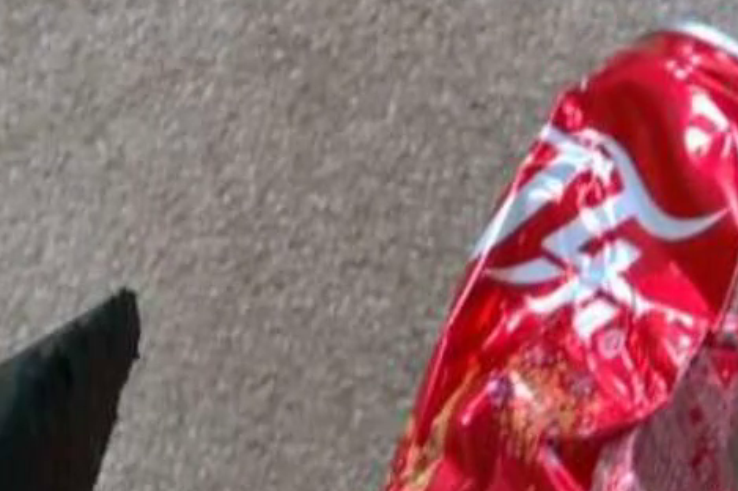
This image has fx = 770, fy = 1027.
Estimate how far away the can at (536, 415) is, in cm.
15.8
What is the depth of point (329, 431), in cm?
19.3
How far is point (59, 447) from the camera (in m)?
0.100
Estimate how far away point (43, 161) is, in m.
0.221
